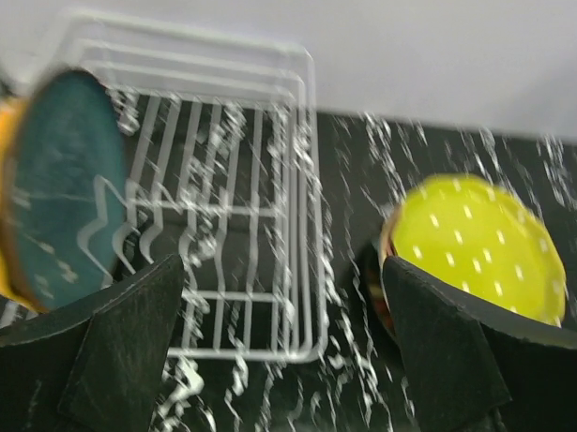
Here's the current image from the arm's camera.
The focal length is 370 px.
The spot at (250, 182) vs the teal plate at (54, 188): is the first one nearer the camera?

no

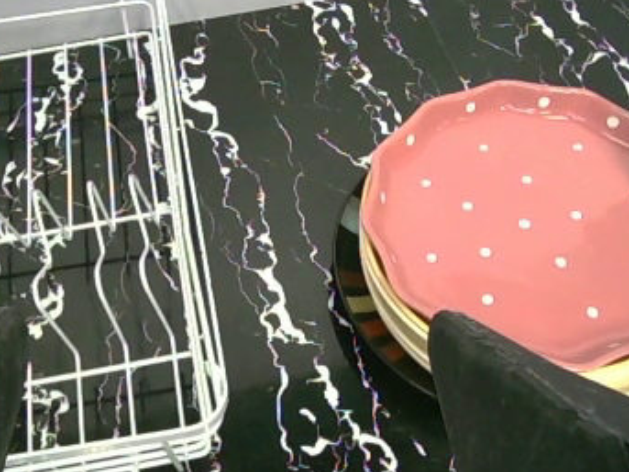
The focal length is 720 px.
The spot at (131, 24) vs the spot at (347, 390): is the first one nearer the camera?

no

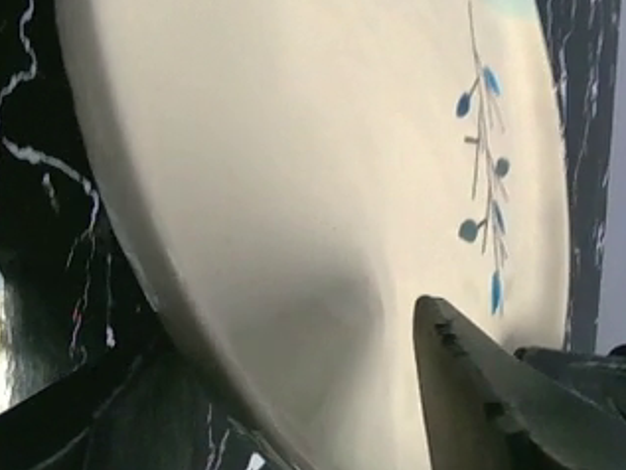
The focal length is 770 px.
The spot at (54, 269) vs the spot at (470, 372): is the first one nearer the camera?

no

